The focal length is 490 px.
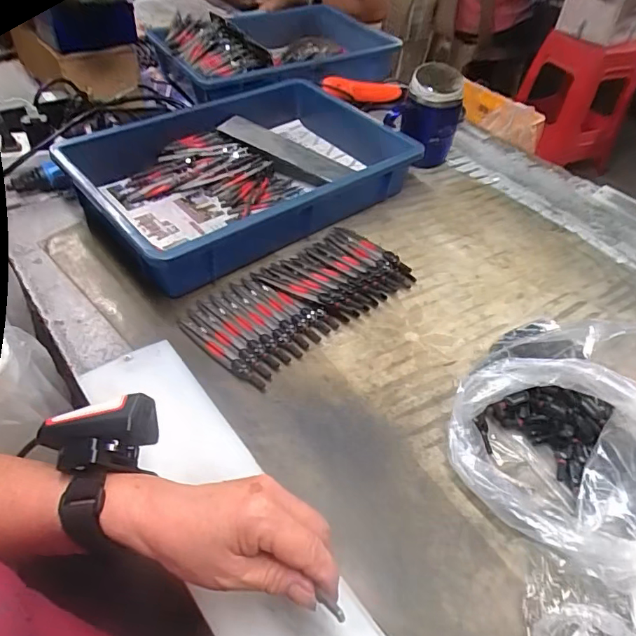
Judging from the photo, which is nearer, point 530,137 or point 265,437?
point 265,437

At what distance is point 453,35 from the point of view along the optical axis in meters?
1.977

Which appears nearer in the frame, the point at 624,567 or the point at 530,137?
the point at 624,567

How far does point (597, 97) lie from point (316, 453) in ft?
5.958

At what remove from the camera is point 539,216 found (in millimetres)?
728

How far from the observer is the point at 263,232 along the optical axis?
58.8cm

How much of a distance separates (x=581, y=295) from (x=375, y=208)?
298 mm

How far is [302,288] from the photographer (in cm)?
56.9

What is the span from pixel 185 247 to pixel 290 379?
176mm

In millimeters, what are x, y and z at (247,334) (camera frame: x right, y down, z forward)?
(-76, 18, 527)

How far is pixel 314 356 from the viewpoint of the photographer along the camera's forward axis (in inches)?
20.66

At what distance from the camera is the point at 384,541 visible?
0.396 m

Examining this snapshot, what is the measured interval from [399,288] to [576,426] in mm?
240

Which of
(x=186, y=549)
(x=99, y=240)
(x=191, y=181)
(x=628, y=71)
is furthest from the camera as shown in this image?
(x=628, y=71)

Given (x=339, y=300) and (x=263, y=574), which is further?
(x=339, y=300)

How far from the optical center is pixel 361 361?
522 millimetres

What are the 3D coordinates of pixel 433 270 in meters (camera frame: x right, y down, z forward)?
(0.148, -0.062, 0.630)

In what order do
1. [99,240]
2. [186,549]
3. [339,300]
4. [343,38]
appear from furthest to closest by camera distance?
[343,38], [99,240], [339,300], [186,549]

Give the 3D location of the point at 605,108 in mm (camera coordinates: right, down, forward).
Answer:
(1025, -748, 1743)

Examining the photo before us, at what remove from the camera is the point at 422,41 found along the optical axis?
2192 mm

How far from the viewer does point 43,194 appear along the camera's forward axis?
687 millimetres

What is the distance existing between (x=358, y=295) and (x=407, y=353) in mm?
85

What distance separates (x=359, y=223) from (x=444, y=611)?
0.472 m
